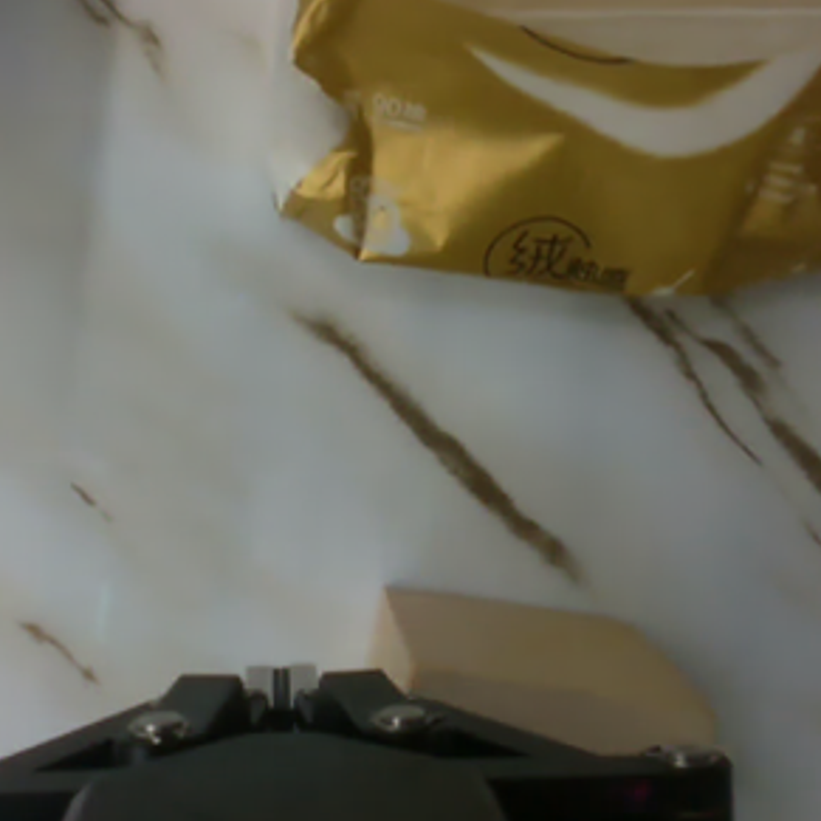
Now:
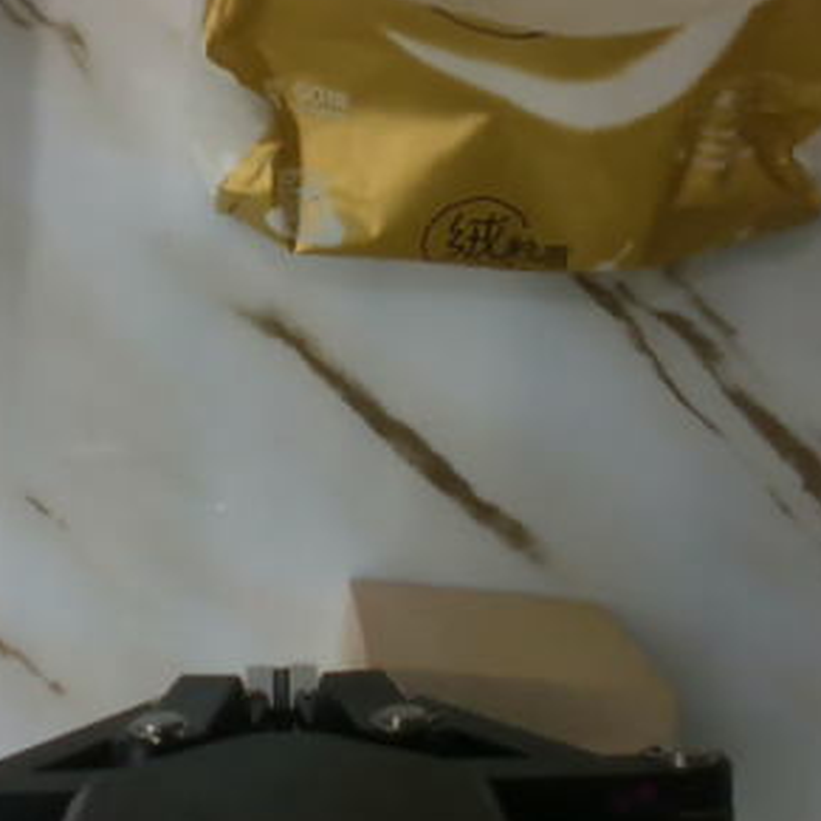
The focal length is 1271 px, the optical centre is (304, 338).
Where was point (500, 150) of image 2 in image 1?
[572, 172]
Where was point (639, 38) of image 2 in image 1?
[722, 70]
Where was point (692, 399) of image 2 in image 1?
[733, 427]
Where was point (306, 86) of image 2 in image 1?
[384, 97]
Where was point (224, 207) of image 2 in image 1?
[291, 211]
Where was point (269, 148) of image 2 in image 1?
[344, 156]
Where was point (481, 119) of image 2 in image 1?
[556, 140]
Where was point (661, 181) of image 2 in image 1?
[727, 211]
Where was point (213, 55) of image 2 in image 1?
[299, 61]
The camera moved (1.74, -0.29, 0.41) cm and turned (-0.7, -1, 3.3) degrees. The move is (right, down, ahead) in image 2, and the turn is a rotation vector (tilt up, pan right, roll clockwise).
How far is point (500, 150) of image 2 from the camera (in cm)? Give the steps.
Same point in image 1: (572, 172)
Lens distortion: small
Corrected for the turn = (572, 172) rotated by (0.7, 1, -3.3) degrees = (585, 140)
Disparity in x = 585 − 500 = 85 px
Pixels from centre = 585 − 304 = 281 px
Depth = (focal length × move right − pixels from centre × move ahead) ÷ disparity = (1271 × 1.74 − 281 × 0.41) ÷ 85 = (2211.54 − 115.21) ÷ 85 = 2096.33 ÷ 85 = 24.7 cm
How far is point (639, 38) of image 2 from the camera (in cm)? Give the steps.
Same point in image 1: (722, 70)
Lens distortion: small
Corrected for the turn = (722, 70) rotated by (0.7, 1, -3.3) degrees = (731, 28)
Disparity in x = 731 − 639 = 92 px
Pixels from centre = 731 − 304 = 427 px
Depth = (focal length × move right − pixels from centre × move ahead) ÷ disparity = (1271 × 1.74 − 427 × 0.41) ÷ 92 = (2211.54 − 175.07) ÷ 92 = 2036.47 ÷ 92 = 22.1 cm
